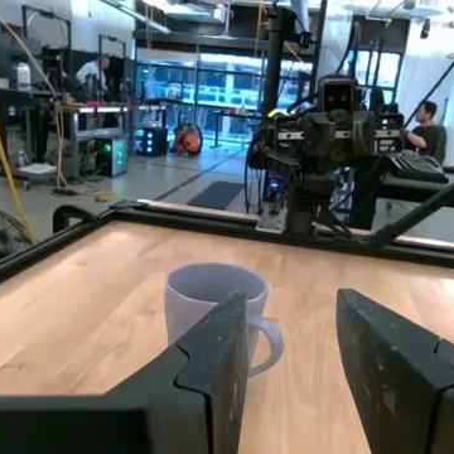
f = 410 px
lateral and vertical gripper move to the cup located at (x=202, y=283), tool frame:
Left: 5.8 centimetres, down: 12.3 centimetres
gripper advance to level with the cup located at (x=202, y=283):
25.2 centimetres
